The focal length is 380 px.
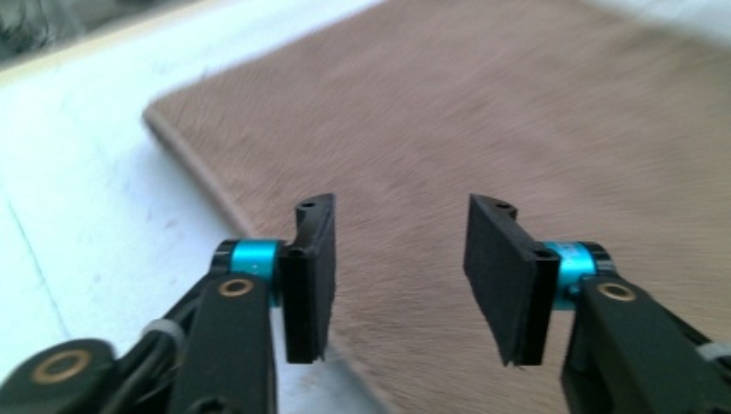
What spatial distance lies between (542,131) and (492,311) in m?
0.185

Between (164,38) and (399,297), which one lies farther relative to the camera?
(164,38)

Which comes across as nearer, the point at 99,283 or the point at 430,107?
the point at 99,283

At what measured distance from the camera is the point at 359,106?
0.821ft

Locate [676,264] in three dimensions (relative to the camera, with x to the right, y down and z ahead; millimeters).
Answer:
(149, 27, 177)

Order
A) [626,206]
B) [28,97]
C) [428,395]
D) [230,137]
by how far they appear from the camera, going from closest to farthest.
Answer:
1. [428,395]
2. [626,206]
3. [230,137]
4. [28,97]

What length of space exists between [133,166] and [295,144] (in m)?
0.095

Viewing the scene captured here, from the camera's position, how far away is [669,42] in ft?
0.997

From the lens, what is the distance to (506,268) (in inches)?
3.19

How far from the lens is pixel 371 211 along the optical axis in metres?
0.196

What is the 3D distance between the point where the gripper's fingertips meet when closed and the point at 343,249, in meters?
0.074

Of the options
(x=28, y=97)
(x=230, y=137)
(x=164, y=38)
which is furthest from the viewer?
(x=164, y=38)

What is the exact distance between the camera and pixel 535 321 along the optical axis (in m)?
0.073

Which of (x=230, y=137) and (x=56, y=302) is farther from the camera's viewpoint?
(x=230, y=137)

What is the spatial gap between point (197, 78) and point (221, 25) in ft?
0.256

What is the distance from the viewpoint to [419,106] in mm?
251

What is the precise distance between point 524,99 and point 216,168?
20.7 centimetres

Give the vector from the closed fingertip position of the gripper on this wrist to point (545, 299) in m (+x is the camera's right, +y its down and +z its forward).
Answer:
(0.025, 0.010, -0.041)

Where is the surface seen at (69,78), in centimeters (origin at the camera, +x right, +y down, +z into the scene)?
(-21.9, -9.5, 27.4)

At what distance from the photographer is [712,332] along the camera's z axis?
0.515ft

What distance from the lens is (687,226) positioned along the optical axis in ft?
0.625

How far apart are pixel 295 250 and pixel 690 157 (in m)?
0.257

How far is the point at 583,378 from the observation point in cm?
6.9

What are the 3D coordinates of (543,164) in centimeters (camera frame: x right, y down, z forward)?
(10.4, -2.5, 21.8)

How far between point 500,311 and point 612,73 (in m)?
0.278

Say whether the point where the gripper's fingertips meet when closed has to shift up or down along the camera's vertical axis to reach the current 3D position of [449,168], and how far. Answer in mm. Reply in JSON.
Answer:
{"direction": "up", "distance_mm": 30}

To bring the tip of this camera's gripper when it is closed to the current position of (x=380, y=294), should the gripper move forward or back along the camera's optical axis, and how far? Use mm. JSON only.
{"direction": "forward", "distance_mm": 55}
